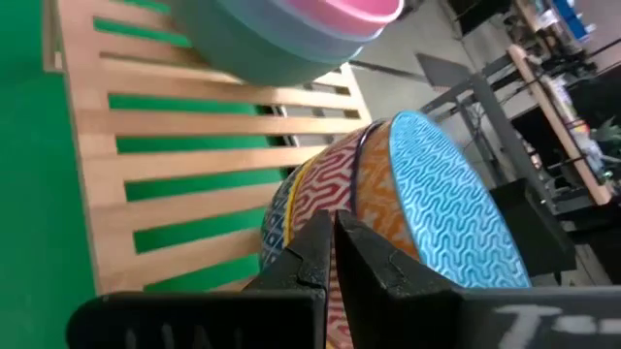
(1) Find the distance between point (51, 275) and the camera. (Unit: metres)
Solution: 0.260
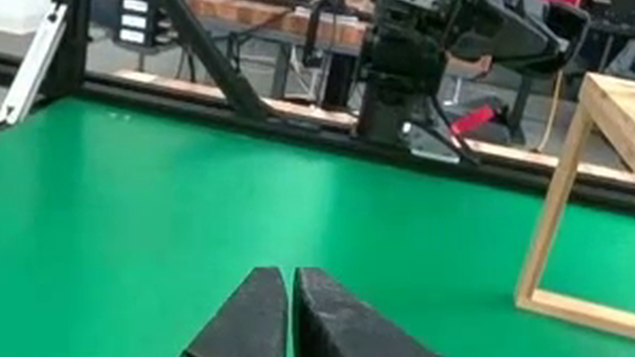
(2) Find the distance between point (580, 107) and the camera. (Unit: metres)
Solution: 0.482
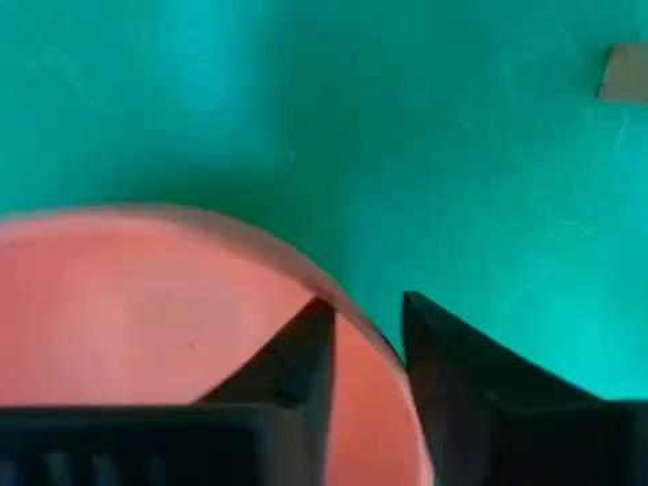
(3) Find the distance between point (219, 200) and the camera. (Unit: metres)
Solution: 0.157
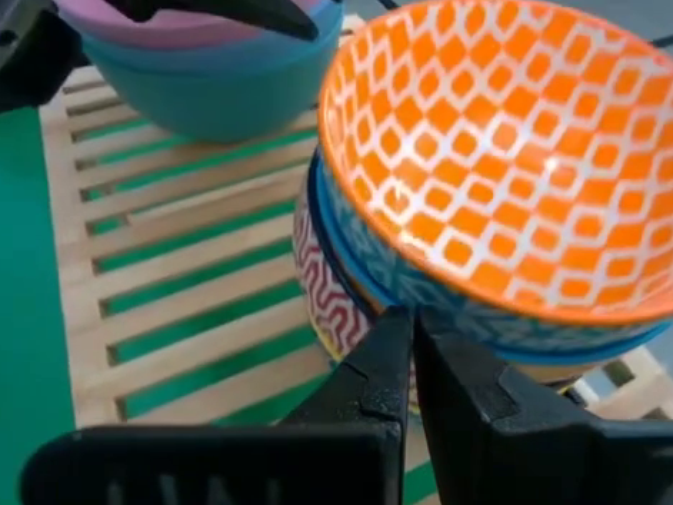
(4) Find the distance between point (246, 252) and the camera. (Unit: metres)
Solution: 0.261
